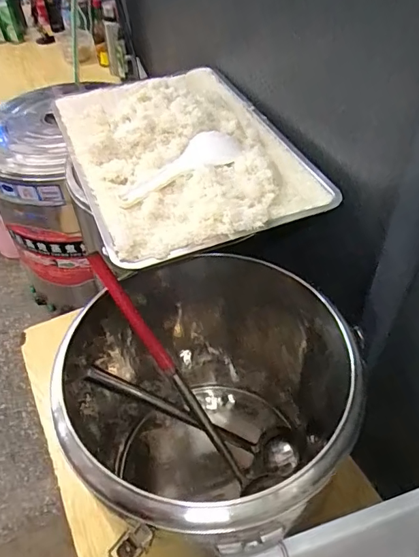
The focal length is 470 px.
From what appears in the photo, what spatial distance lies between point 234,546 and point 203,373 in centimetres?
56.3

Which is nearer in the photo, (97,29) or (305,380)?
(305,380)

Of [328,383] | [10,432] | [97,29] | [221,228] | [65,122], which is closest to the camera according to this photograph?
[221,228]

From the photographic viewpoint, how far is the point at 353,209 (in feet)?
2.509

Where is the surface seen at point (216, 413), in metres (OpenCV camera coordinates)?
(0.017, 0.340, 1.174)

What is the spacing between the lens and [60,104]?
3.415 ft

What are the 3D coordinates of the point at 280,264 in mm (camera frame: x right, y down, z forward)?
(123, -25, 808)

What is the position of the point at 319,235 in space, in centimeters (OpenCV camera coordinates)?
(18.3, -7.1, 77.1)

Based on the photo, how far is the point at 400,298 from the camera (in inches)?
30.46

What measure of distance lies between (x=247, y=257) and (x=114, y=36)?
151.5 centimetres

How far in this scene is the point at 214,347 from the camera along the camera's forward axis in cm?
111.6

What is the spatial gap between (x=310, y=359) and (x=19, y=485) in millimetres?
1028

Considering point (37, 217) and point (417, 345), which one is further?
point (37, 217)

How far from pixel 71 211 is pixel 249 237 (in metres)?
0.697

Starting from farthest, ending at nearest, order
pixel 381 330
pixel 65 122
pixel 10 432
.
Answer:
1. pixel 10 432
2. pixel 65 122
3. pixel 381 330

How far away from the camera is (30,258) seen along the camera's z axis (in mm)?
1513

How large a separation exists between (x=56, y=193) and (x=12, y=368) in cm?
83.0

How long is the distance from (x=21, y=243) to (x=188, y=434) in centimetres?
77.9

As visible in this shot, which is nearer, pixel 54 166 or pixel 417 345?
pixel 417 345

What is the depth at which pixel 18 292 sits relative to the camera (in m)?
2.047

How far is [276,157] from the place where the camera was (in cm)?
84.4

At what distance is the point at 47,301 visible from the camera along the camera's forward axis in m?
1.746

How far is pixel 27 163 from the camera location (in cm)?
125.8
